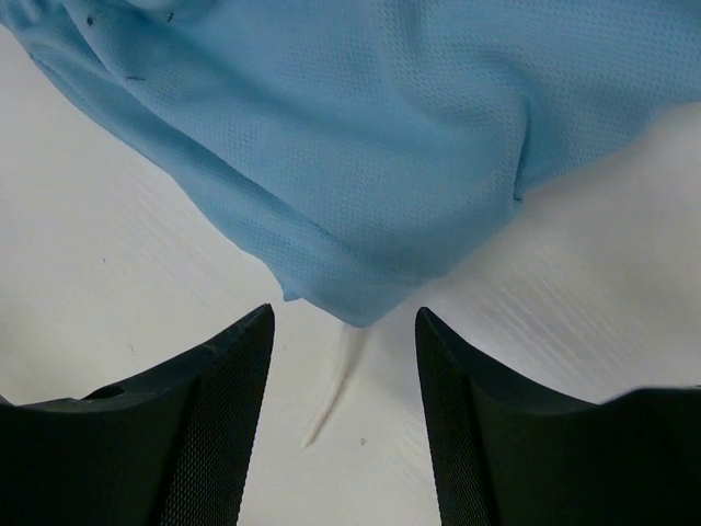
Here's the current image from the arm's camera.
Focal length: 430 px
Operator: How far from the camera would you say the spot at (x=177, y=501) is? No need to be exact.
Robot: 7 cm
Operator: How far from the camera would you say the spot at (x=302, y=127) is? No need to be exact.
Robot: 15 cm
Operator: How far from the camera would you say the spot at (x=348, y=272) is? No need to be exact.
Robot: 16 cm
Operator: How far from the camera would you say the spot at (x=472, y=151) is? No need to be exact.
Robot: 13 cm
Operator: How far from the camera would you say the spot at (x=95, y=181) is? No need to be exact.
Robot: 22 cm
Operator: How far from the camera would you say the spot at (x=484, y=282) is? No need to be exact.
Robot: 19 cm
